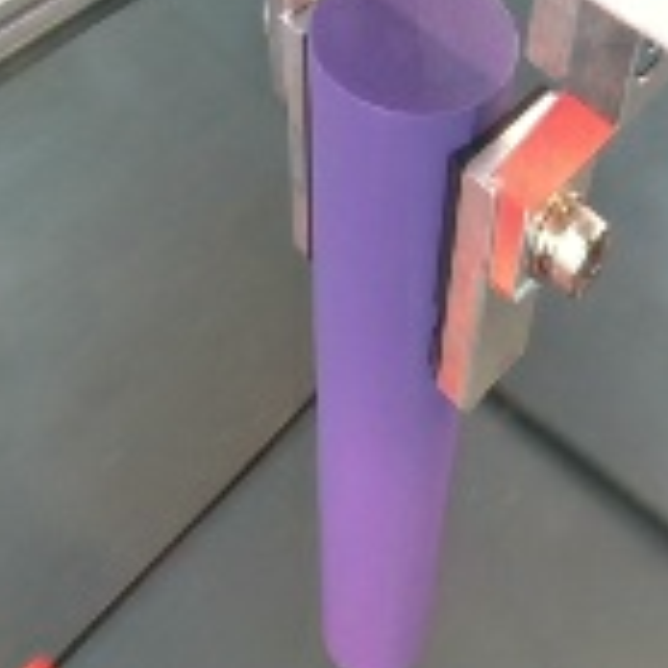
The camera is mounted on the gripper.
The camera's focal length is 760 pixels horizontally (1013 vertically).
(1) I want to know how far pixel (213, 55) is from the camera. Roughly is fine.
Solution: Roughly 48 cm.
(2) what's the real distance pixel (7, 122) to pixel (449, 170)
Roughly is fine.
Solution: I'd say 35 cm.
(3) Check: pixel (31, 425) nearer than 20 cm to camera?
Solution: Nope
